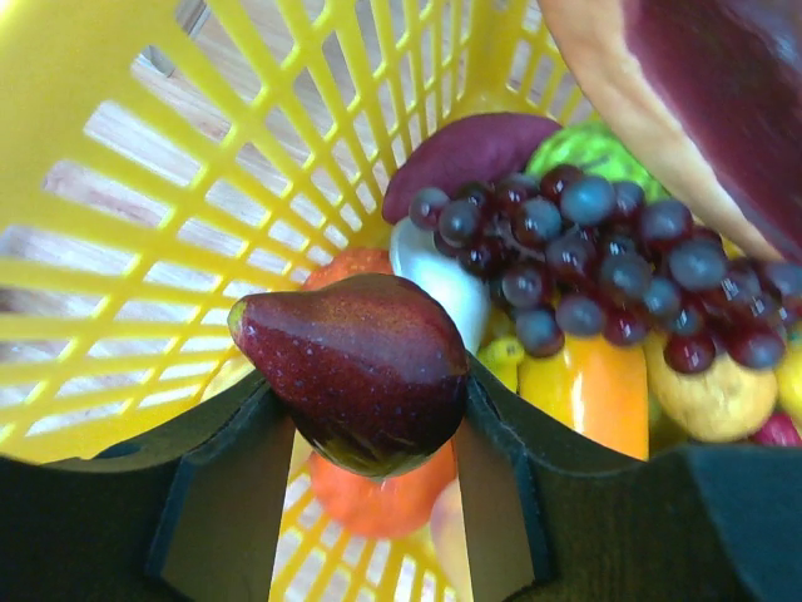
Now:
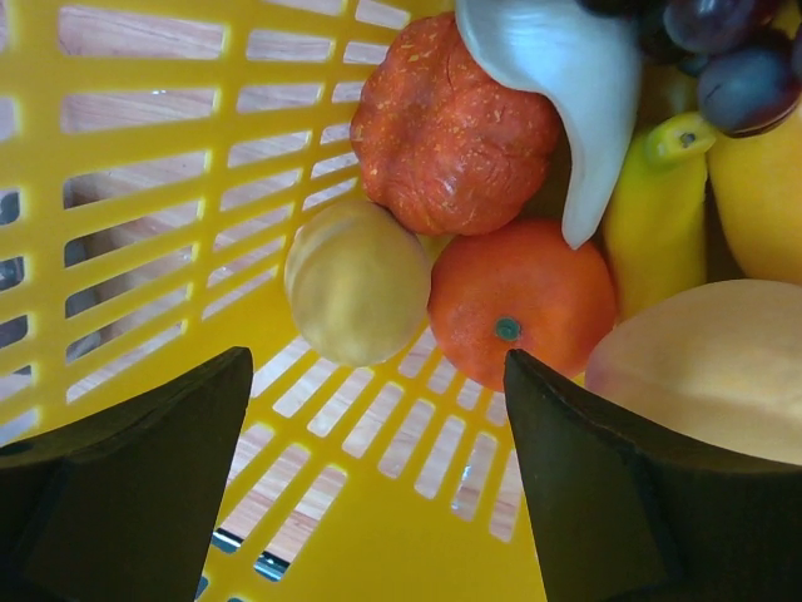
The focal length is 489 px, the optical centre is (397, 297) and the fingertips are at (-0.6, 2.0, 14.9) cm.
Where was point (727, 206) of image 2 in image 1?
[527, 399]
